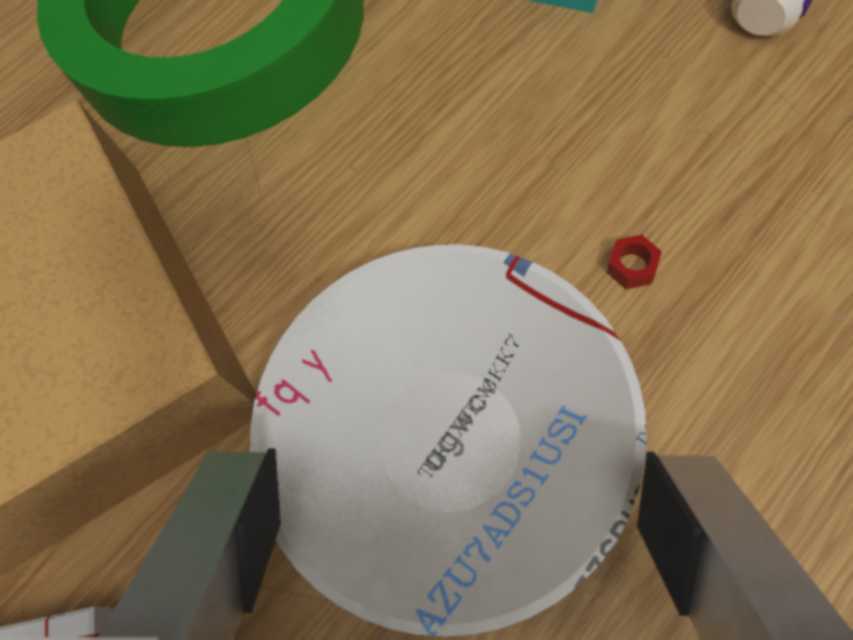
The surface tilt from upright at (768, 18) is 0 degrees.
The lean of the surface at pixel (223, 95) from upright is 0 degrees.
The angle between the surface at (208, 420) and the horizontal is 90 degrees.
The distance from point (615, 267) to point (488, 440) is 6 centimeters.
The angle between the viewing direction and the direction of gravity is 24 degrees.
